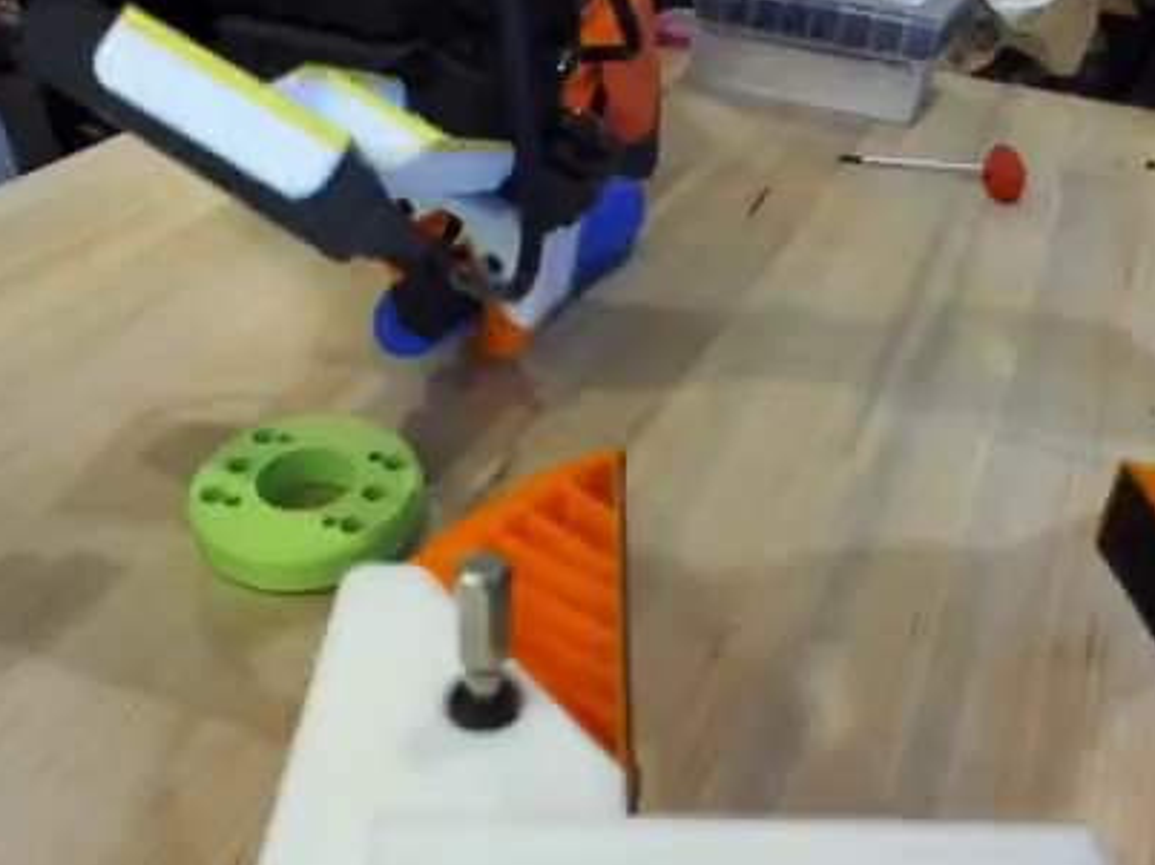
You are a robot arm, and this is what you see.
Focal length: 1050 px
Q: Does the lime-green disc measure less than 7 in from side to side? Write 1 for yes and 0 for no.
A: 1
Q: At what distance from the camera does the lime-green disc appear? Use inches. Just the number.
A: 16.7
